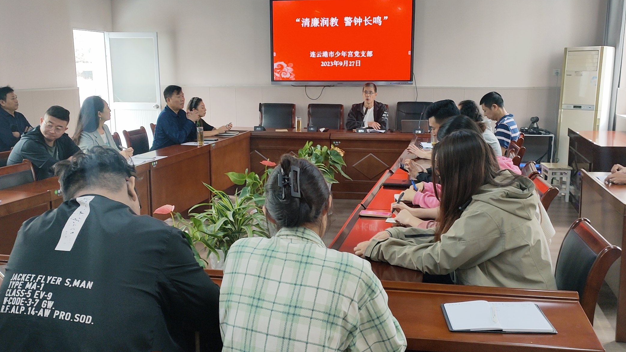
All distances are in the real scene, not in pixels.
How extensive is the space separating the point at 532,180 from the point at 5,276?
2.45 meters

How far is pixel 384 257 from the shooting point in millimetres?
1842

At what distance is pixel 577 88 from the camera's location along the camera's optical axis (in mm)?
6147

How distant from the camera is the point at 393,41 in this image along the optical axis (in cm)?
680

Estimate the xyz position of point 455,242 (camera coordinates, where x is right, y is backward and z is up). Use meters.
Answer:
(0.45, -1.71, -0.21)

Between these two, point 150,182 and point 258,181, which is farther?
point 150,182

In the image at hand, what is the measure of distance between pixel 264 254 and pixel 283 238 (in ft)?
0.23

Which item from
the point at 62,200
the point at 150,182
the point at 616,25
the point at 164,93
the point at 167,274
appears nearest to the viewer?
the point at 167,274

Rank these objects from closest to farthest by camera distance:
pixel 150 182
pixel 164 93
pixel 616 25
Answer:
pixel 150 182, pixel 164 93, pixel 616 25

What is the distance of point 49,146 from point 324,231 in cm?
294

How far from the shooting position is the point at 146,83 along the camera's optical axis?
7.66 metres

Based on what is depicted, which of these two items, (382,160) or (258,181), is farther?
(382,160)

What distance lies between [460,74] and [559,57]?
3.87ft

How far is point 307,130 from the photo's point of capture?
248 inches

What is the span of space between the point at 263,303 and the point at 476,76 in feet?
20.5

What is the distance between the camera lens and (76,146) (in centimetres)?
392

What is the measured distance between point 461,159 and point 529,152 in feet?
17.5

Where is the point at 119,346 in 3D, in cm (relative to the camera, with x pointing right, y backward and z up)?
(-42, -119, -37)

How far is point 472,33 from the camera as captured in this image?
6.72 meters

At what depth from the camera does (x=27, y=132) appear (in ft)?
11.8

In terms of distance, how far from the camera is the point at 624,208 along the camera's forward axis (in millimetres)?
2545

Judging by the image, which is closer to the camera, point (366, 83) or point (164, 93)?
point (164, 93)

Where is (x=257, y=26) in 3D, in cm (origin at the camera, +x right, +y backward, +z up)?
(-73, -729, 198)
